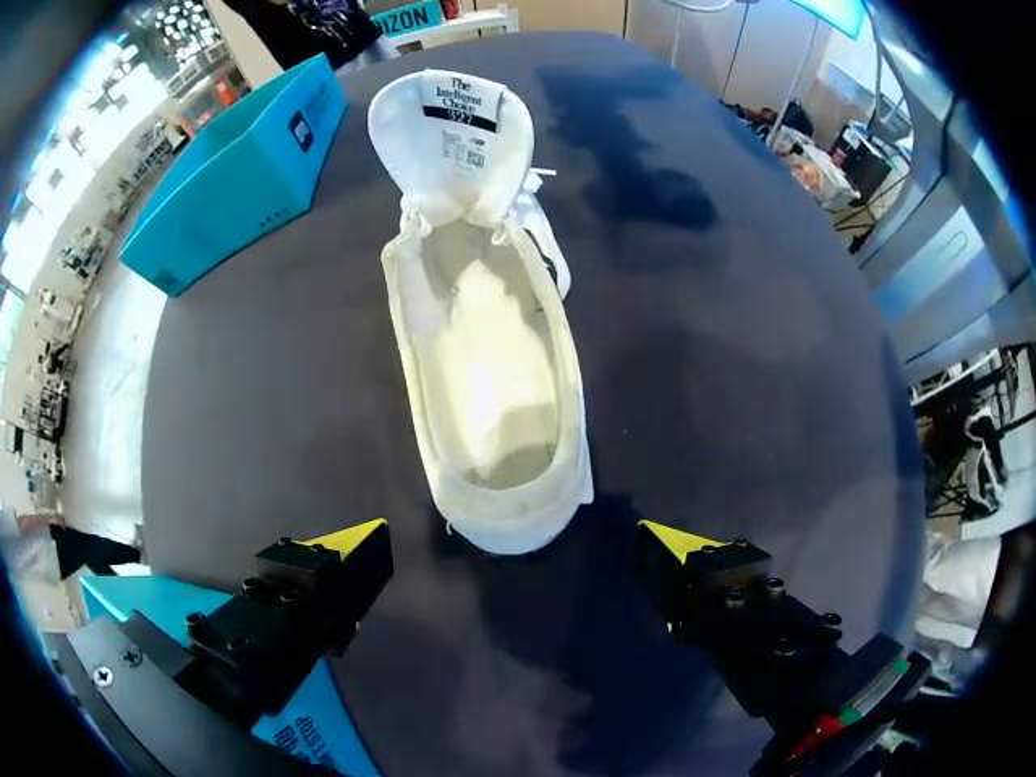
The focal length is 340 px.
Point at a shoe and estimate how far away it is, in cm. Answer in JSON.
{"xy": [483, 335], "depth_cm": 21.6}
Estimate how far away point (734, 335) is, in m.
0.226
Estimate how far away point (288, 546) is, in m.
0.066
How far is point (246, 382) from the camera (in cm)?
25.1
